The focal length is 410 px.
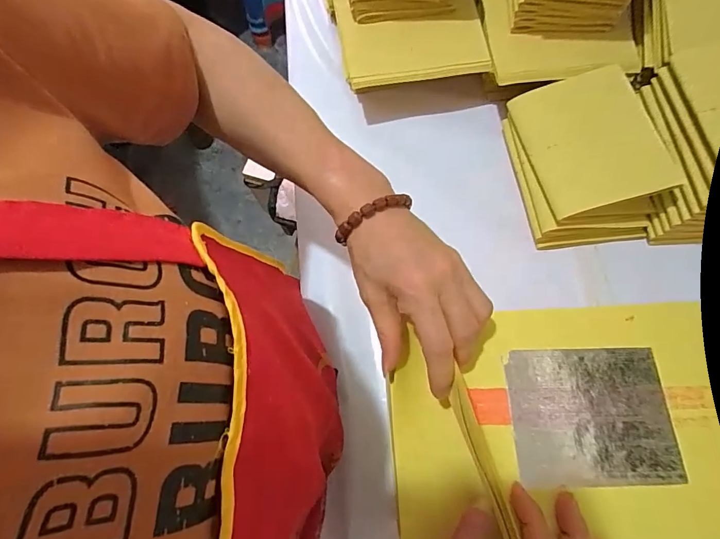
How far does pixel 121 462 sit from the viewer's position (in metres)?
0.131

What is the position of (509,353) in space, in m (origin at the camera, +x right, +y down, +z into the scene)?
(0.108, 0.061, 0.298)

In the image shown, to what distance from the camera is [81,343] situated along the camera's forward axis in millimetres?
134

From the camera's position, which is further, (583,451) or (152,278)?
(583,451)

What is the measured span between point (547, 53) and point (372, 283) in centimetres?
38.1

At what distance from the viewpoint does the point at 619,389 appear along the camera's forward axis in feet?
0.943

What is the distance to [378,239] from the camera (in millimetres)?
267

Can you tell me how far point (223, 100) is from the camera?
280mm

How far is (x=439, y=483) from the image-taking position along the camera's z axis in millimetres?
274

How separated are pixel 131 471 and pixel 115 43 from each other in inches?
8.21

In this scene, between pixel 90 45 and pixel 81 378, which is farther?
pixel 90 45

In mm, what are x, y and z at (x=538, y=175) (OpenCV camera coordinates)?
(188, -99, 433)

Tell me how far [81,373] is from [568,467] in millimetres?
282

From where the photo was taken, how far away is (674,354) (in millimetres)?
294

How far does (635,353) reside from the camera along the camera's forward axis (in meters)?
0.296

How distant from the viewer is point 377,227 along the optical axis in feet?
0.886

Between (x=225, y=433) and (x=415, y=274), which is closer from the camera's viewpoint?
(x=225, y=433)

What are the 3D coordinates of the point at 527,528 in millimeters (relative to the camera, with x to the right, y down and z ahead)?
(99, 153, 244)

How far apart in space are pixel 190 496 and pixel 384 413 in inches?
10.66

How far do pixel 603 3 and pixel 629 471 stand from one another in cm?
45.5

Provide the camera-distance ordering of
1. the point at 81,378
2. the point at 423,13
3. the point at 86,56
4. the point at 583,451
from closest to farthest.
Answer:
the point at 81,378 < the point at 86,56 < the point at 583,451 < the point at 423,13

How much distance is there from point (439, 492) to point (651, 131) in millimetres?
401

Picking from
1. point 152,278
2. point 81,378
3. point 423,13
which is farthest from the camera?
point 423,13
